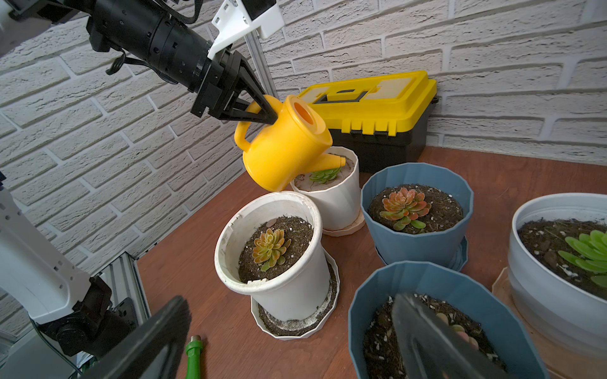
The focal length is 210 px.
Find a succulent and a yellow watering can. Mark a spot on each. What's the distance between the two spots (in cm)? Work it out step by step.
Succulent: pixel (270, 245), depth ≈ 33.4 cm
Yellow watering can: pixel (285, 152), depth ≈ 31.5 cm
Gap across the image ≈ 13.6 cm
Depth gap = 33.4 - 31.5 = 1.9 cm
Distance = √(gap across the image² + depth gap²) = √(13.6² + 1.9²) = 13.7 cm
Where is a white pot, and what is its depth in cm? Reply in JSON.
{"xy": [289, 295], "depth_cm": 28.8}
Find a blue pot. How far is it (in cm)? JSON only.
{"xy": [424, 278], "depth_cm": 23.6}
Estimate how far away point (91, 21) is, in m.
0.224
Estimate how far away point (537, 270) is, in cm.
19.8
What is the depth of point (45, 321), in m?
0.313
